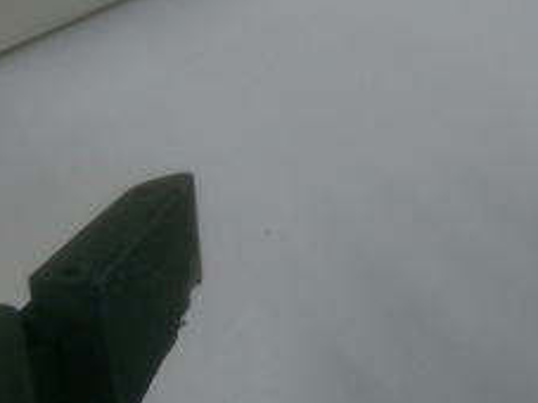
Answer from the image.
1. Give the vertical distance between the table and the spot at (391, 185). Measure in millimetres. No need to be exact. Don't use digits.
Zero millimetres.
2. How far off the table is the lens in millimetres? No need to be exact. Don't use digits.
One hundred eighty-seven millimetres.
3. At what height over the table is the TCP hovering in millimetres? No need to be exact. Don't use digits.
Ninety-four millimetres.
